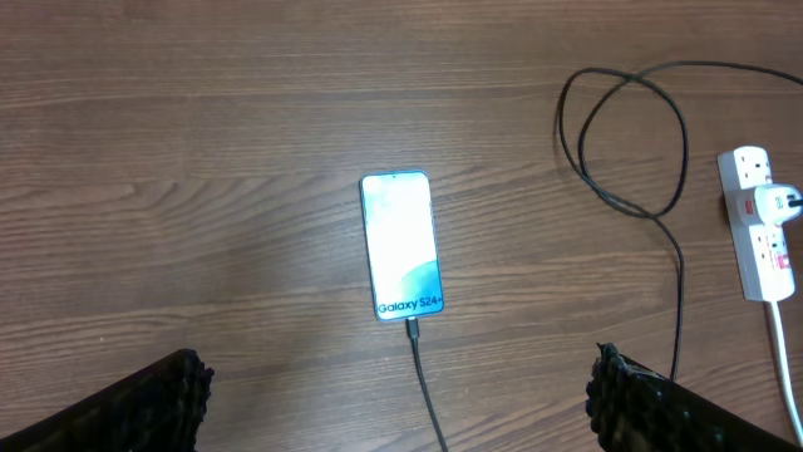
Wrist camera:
Which horizontal direction in the image must a gripper holding the socket strip go to deliver it to the phone, right or left?

Left

Which side of the frame, left or right, would you cut away to lose the phone while keeping the socket strip?

Left

